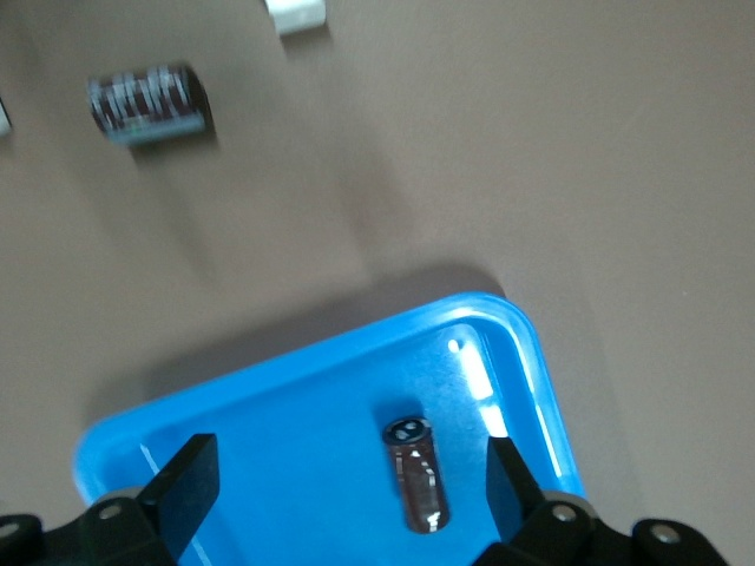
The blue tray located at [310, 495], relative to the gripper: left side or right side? Left.
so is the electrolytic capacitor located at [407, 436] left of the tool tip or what No.
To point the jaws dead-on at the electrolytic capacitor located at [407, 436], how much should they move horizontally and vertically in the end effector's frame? 2.5cm right and 3.1cm down.
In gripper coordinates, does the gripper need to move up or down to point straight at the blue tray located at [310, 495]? Down.
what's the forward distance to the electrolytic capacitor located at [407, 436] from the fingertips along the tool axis 9.3cm.
